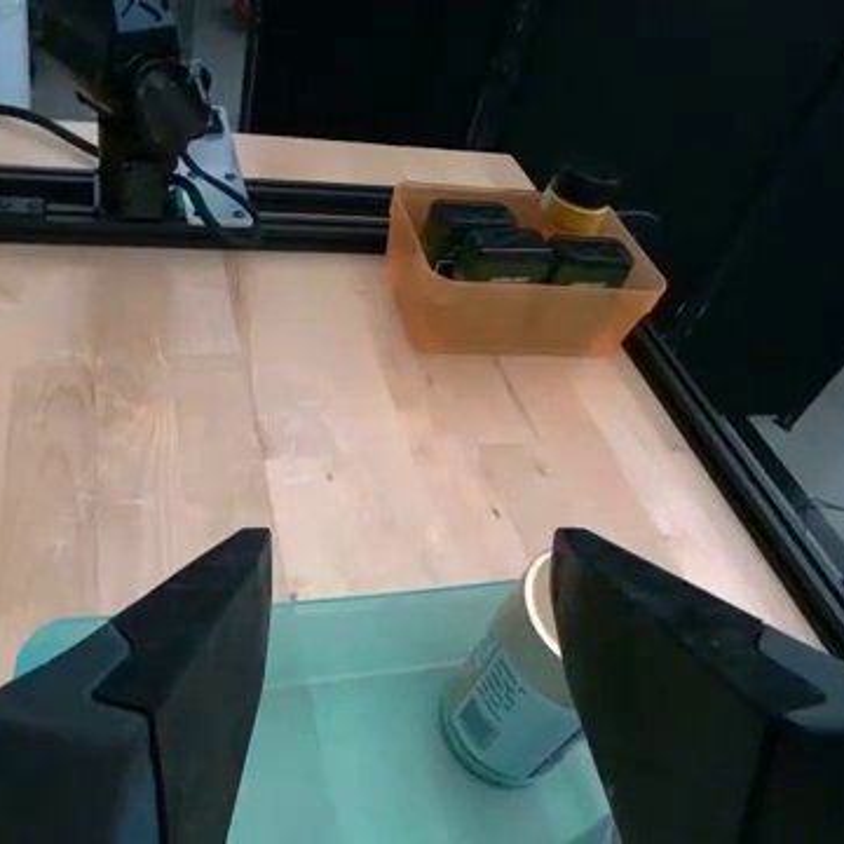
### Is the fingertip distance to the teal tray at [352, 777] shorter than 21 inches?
Yep.

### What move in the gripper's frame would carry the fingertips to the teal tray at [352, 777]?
Left: 0.2 inches, down: 8.1 inches, forward: 6.4 inches.

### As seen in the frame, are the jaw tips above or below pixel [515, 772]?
Above.

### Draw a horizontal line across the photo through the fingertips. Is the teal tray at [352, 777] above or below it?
Below.

